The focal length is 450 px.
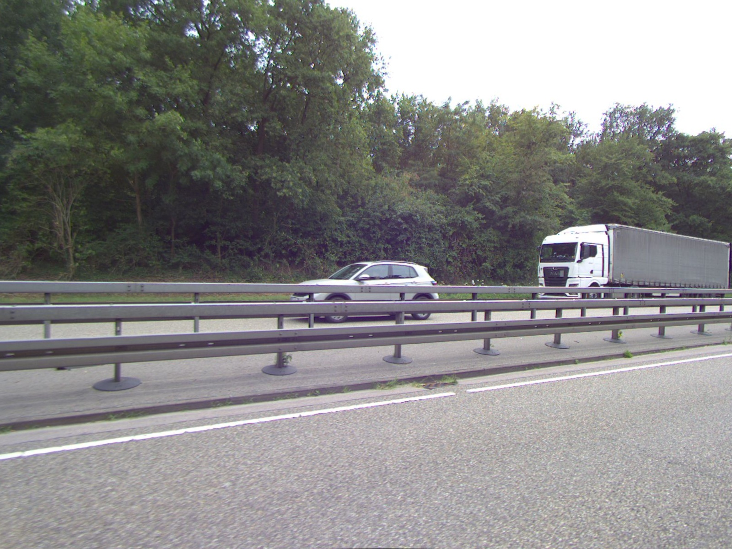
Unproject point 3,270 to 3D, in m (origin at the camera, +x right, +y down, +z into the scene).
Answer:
(-14.75, -0.15, 19.10)

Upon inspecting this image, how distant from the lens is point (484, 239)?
101 ft

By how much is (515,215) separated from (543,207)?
3.61 meters

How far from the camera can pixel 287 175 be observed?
19.9 metres

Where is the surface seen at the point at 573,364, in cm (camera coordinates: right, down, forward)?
(364, 151, 770)

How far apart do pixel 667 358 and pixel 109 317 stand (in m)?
9.33

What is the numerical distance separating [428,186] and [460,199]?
271cm

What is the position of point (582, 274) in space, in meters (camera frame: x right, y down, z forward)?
(10.94, -0.01, 22.26)

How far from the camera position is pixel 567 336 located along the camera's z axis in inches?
395

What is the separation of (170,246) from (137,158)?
4342 mm

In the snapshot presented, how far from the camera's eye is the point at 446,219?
29306 millimetres

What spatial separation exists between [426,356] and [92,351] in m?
4.75

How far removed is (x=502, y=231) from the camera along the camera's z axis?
31732 millimetres

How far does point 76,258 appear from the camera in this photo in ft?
68.7

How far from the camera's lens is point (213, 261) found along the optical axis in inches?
927

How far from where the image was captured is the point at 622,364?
25.1 ft

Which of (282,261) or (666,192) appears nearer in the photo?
(282,261)

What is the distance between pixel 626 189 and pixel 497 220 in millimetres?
16875

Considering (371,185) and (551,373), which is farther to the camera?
(371,185)

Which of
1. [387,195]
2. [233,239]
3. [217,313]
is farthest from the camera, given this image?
[387,195]

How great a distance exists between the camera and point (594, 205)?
131ft

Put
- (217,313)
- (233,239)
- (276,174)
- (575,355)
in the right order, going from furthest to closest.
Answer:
(233,239) > (276,174) > (575,355) > (217,313)

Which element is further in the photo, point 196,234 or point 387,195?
point 387,195
